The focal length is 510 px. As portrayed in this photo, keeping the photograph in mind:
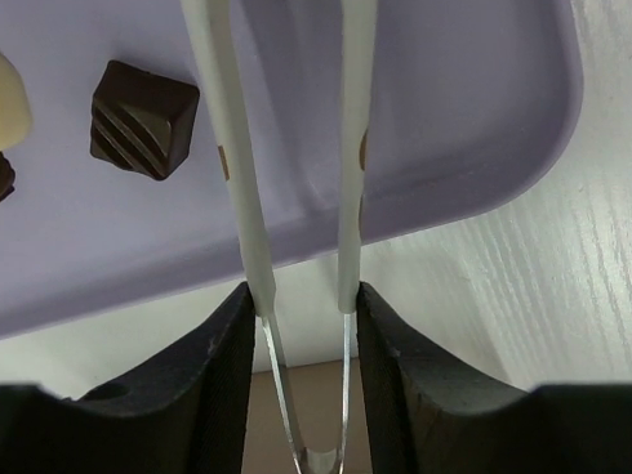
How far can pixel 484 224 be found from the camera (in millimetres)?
165

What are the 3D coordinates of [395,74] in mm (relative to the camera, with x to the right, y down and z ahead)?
(21, -42, 130)

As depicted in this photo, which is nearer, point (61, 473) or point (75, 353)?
point (61, 473)

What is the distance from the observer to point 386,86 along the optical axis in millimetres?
133

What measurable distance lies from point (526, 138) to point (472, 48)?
2.9cm

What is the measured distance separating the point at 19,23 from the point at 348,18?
90mm

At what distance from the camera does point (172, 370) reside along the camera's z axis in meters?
0.084

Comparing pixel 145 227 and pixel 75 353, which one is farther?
pixel 75 353

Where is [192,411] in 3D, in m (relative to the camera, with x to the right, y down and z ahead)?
(-0.016, 0.022, 0.065)

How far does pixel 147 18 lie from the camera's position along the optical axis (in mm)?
128

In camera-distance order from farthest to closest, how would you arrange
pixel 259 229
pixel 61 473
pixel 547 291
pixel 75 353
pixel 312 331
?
pixel 75 353 > pixel 312 331 > pixel 547 291 > pixel 259 229 > pixel 61 473

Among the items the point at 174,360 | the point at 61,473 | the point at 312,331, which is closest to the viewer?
the point at 61,473

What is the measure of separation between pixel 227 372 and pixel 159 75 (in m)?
0.090

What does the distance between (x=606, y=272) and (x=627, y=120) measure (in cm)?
6.1

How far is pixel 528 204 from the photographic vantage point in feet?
0.515

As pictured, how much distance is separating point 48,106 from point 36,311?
0.115 m

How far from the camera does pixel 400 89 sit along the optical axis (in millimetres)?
133

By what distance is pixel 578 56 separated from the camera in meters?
0.112

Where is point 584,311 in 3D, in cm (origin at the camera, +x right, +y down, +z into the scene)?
(10.0, 2.8, 18.8)

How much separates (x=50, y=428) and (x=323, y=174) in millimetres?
126

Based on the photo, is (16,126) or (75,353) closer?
(16,126)

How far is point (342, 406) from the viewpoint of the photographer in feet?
0.699

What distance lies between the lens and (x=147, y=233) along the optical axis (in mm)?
185
